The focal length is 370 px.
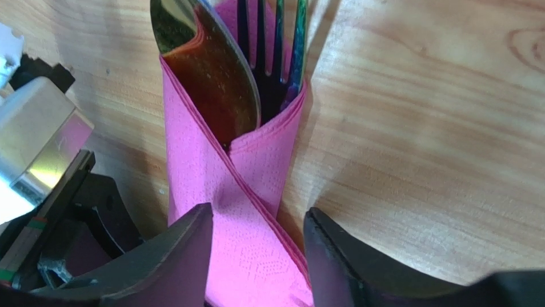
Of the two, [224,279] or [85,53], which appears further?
[224,279]

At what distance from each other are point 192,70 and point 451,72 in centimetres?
8.1

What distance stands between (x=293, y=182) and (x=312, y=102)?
36 mm

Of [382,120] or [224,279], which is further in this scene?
[224,279]

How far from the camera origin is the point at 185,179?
0.500 feet

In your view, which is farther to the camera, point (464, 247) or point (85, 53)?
point (85, 53)

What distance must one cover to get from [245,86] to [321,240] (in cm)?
5.7

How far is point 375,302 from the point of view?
60 mm

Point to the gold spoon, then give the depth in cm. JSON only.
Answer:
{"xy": [205, 61], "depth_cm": 12.7}

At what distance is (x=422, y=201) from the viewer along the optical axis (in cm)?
12.5

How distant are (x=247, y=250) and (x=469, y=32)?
12.0 centimetres

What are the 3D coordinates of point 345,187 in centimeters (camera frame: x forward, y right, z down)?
(13.7, 2.7, 1.3)

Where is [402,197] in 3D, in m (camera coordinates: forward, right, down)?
(0.128, 0.045, 0.015)

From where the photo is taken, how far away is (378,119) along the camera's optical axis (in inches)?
4.65

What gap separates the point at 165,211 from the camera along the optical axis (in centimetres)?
20.0

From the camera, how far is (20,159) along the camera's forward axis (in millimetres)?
103

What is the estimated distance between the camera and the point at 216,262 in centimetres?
18.1

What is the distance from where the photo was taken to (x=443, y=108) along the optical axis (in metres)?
0.107
